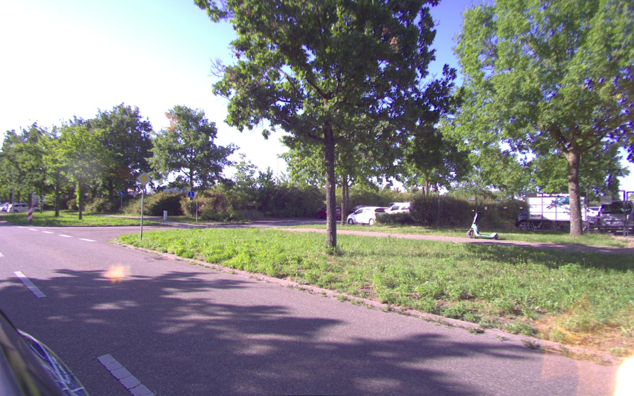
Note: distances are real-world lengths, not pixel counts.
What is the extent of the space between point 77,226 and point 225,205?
476 inches

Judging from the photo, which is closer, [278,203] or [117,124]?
[278,203]

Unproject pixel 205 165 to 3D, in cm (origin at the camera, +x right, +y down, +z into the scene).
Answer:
(-932, -267, 2888)

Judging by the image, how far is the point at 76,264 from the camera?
838cm

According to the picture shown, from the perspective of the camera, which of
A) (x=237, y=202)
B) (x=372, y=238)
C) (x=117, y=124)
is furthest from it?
(x=117, y=124)

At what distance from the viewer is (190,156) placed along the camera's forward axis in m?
34.0

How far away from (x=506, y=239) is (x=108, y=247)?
15.6 m

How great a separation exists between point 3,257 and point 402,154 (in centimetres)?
1173

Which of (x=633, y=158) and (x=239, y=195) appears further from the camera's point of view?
(x=239, y=195)

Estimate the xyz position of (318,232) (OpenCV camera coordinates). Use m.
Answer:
(0.33, 1.91, 18.25)

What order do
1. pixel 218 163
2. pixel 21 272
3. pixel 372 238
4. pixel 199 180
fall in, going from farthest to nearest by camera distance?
pixel 218 163 > pixel 199 180 > pixel 372 238 > pixel 21 272

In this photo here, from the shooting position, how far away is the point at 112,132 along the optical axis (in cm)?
4103

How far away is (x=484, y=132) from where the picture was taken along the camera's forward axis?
13844mm

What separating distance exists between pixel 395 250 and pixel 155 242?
9.09 m

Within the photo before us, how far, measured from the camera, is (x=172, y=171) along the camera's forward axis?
2944cm

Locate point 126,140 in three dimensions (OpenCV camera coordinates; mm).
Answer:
(-24604, -7344, 43686)

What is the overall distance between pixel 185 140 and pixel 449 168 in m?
26.4

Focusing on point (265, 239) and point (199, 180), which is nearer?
point (265, 239)

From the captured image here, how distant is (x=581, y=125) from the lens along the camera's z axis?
10920mm

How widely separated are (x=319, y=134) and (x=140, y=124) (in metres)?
41.4

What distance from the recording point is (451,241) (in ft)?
39.8

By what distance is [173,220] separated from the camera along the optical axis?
1235 inches

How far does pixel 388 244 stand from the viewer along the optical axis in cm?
1157
